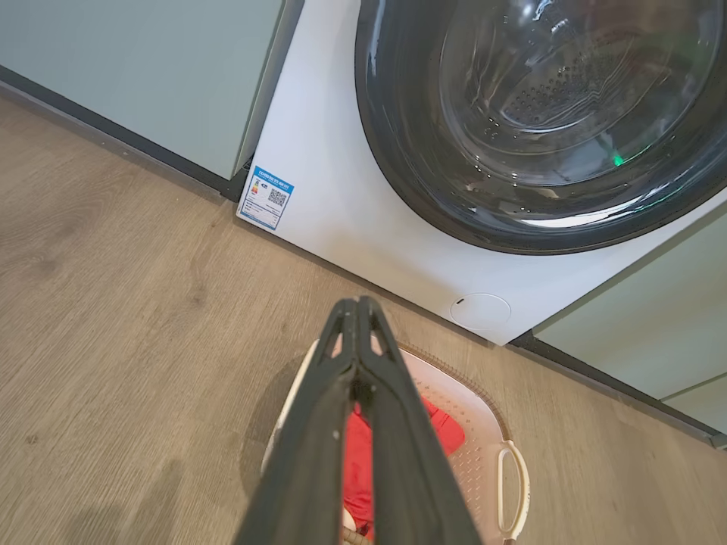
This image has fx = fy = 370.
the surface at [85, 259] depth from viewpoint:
529 mm
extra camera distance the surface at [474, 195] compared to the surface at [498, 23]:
118 mm
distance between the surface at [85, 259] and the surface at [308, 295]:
338 mm
